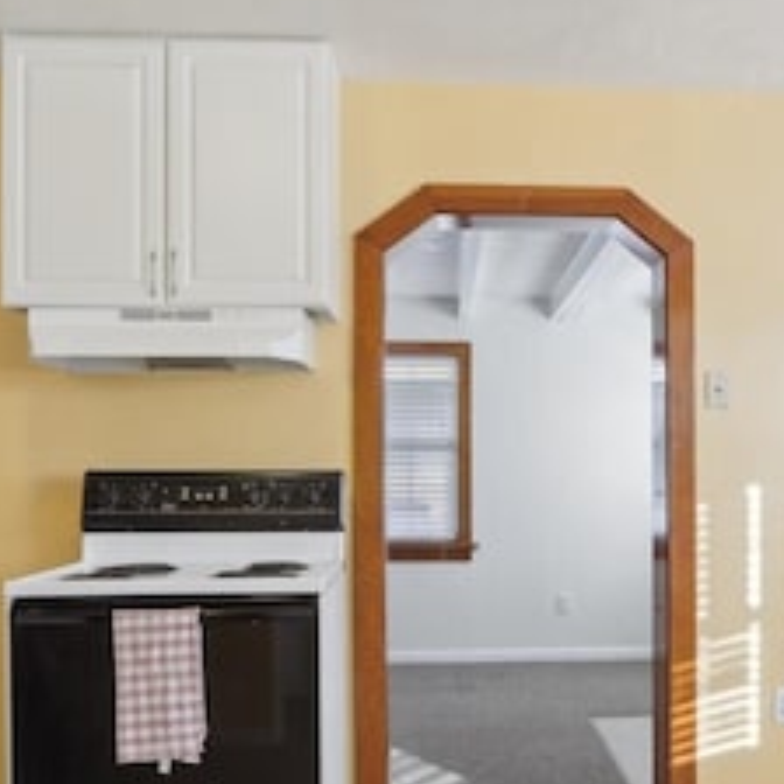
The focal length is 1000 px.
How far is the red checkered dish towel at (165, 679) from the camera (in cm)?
233.4
